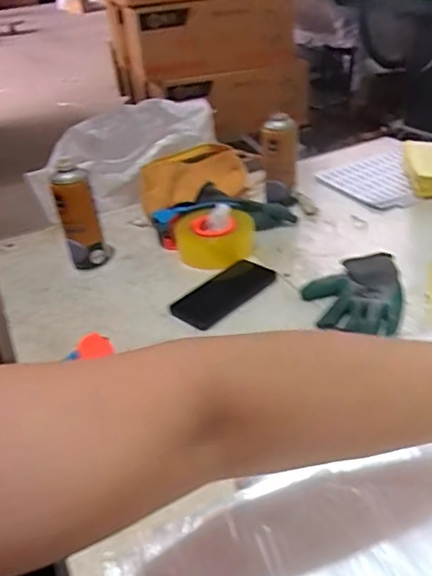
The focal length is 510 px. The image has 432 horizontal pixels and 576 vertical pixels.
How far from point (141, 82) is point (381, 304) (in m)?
2.44

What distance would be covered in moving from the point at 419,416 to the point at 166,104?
114.5 cm

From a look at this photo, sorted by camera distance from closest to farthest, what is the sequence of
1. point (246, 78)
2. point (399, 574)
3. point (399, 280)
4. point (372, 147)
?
point (399, 574) < point (399, 280) < point (372, 147) < point (246, 78)

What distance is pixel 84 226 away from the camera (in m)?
0.83

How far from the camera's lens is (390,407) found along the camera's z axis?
29.4 cm

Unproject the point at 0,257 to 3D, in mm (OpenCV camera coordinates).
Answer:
(-409, -59, 978)

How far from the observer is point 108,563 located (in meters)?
0.43

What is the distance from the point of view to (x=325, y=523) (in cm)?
40.7

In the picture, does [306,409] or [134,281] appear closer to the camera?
[306,409]

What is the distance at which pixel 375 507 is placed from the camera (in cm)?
40.8

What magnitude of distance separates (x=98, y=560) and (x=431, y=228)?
75.5cm

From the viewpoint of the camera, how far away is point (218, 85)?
2.49 metres

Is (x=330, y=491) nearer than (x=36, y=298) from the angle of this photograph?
Yes

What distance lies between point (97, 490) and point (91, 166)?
0.92m

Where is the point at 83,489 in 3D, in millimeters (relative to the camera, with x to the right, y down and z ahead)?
(-53, 81, 206)

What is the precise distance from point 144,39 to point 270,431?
243.1cm

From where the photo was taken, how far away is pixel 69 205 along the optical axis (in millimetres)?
810

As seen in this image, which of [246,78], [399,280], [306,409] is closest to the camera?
[306,409]

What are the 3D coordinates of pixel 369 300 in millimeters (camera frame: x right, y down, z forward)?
(210, 17, 688)

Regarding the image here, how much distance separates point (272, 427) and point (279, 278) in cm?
53.3

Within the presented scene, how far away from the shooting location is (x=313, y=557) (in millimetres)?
392

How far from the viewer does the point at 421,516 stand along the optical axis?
0.40 meters

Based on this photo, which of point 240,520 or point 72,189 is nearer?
point 240,520
